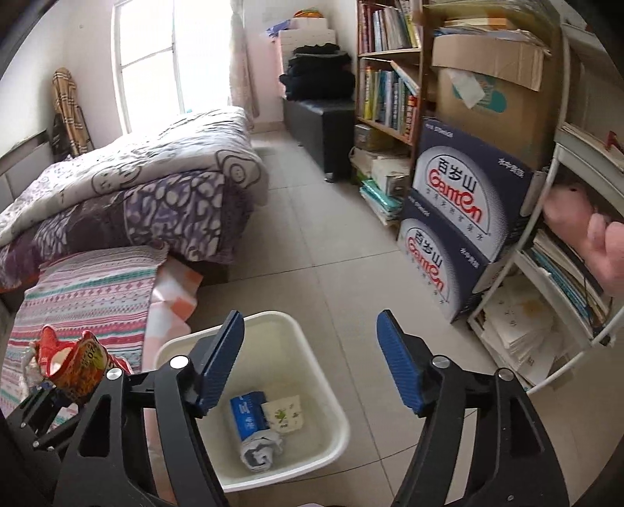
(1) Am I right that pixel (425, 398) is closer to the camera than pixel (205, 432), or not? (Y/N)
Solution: Y
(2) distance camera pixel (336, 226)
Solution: Roughly 95 centimeters.
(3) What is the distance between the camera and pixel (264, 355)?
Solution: 37 centimeters, roughly.
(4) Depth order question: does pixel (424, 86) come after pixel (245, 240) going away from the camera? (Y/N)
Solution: N
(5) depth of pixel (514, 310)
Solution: Around 46 centimeters.
